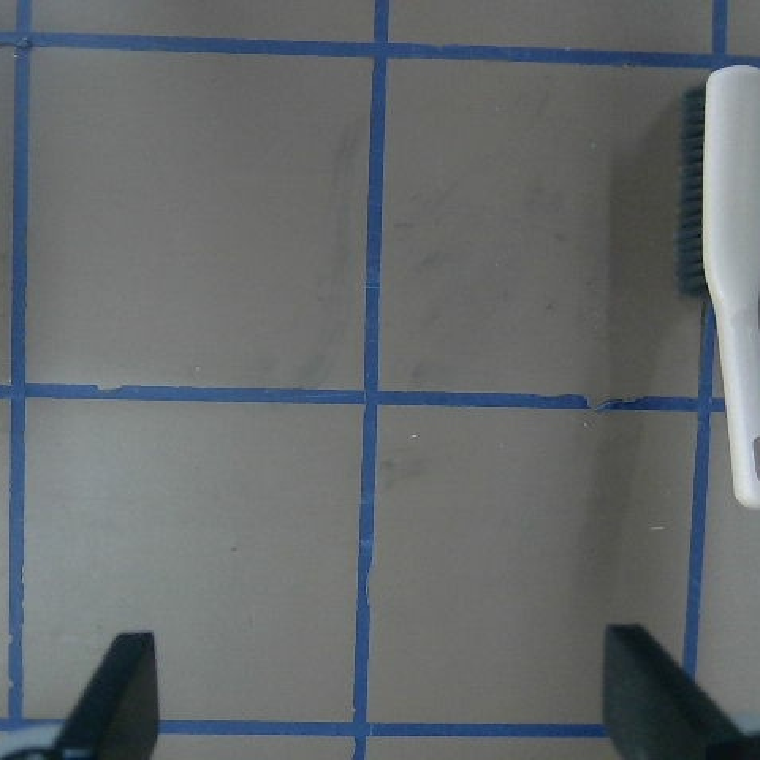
Tell me how to nudge the arm so it's aiming right at the white brush handle at [735, 170]. (in centimetres) Answer in a sentence.
Answer:
In its own frame, the gripper should go toward the white brush handle at [735, 170] by 24.2 cm to the right and 15.8 cm up.
how far in front of the tool tip is the white brush handle at [735, 170], along the approach
(in centimetres) Answer in a sentence.
Answer:
Moving straight along its axis, the tool tip reaches the level of the white brush handle at [735, 170] after 31.5 cm.
